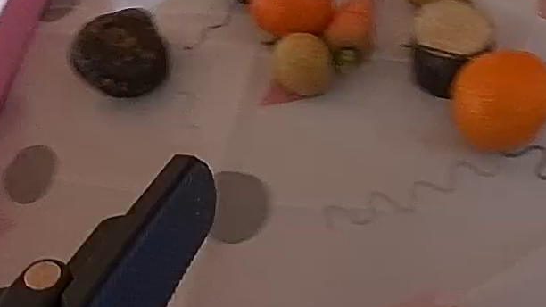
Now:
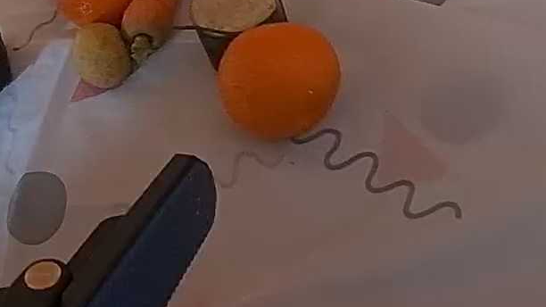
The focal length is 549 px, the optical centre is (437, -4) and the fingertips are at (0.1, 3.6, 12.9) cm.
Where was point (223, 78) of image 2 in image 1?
[465, 94]
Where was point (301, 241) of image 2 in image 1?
[524, 240]
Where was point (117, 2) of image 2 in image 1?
[320, 15]
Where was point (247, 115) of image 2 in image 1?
[484, 128]
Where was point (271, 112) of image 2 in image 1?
[507, 126]
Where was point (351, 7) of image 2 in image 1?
out of view
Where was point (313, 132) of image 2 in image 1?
[523, 148]
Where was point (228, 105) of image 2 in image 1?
[462, 119]
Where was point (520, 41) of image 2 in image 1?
out of view
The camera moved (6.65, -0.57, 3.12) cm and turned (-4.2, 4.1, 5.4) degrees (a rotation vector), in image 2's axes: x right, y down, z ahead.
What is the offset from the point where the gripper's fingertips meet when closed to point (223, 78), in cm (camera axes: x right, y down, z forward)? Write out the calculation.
Same point in image 1: (465, 94)
Lens distortion: large, but it has little effect on this depth
With the camera's turn undone = (465, 94) rotated by (4.2, -4.1, -5.4) degrees = (433, 52)
Parallax in x = 433 - 223 = 210 px
Pixels from centre = 433 - 437 = -4 px
Depth = (focal length * move right - pixels from centre * move ahead) / parallax = (549 * 6.65 - (-4) * 3.12) / 210 = (3650.85 - (-12.48)) / 210 = 3663.33 / 210 = 17.4 cm
Right of the camera ≈ -7.2 cm
Down from the camera ≈ 2.8 cm
Offset = (right, down, depth) - fingertips = (-7.2, 2.8, 17.4) - (0.1, 3.6, 12.9) = (-7.3, -0.8, 4.5) cm
Between the fingers? no
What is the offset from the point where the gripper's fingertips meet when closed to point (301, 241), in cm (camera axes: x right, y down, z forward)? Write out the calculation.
Same point in image 1: (524, 240)
Lens distortion: too large to triangulate
Depth ≈ 15.2 cm
Right of the camera ≈ -4.1 cm
Down from the camera ≈ 7.5 cm
Offset = (right, down, depth) - fingertips = (-4.1, 7.5, 15.2) - (0.1, 3.6, 12.9) = (-4.2, 3.9, 2.3) cm
Between the fingers? no
